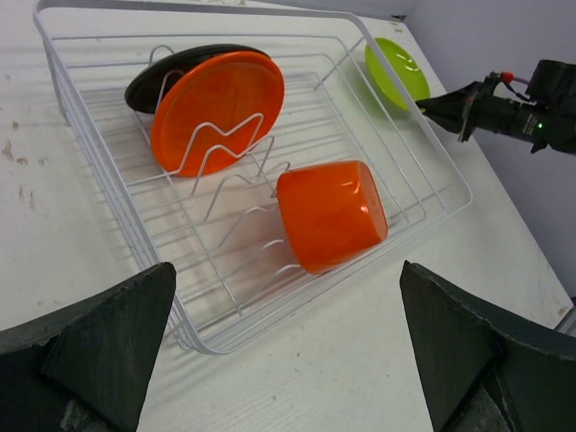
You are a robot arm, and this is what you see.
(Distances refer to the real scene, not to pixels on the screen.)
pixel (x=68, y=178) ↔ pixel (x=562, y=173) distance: 84.0 cm
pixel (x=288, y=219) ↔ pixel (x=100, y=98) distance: 24.8 cm
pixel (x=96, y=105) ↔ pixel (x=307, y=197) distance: 24.9 cm
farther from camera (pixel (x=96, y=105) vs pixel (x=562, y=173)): pixel (x=562, y=173)
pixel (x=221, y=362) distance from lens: 36.4 cm
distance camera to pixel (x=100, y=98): 42.2 cm
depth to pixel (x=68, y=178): 36.9 cm
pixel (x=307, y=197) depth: 35.3 cm
